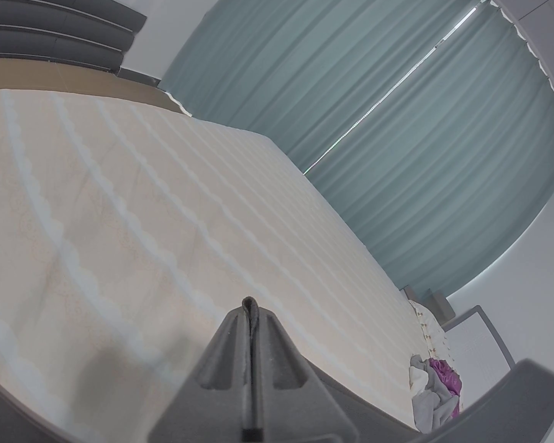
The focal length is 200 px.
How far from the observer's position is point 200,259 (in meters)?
0.222

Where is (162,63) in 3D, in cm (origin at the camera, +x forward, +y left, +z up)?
(137.8, 107.1, 154.2)

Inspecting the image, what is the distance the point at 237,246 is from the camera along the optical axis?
0.292m

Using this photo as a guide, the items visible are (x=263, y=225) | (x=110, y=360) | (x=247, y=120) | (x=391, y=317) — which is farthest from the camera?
(x=247, y=120)

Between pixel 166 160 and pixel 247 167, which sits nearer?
pixel 166 160

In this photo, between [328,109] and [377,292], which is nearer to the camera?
[377,292]

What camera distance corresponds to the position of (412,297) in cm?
142.2

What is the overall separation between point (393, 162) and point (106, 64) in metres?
2.407

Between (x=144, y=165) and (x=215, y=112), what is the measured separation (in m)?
1.595

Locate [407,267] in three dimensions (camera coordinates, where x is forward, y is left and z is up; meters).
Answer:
(1.514, -1.100, -0.391)

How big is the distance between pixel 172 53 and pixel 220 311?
89.20 inches

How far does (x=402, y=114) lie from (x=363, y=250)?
997 millimetres

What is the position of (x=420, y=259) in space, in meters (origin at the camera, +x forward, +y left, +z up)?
(1.469, -1.198, -0.322)

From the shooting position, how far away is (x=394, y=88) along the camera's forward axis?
1138 mm

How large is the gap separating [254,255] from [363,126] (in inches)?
54.40

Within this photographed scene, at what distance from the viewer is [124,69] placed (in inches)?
45.16

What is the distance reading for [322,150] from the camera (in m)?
1.404

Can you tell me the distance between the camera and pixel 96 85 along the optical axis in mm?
877

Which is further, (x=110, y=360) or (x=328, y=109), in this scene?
(x=328, y=109)

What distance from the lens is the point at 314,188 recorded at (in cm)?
114.4

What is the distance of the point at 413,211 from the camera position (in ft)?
4.482

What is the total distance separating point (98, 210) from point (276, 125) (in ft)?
4.872

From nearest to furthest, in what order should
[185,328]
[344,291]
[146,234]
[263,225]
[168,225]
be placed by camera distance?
[185,328]
[146,234]
[168,225]
[263,225]
[344,291]
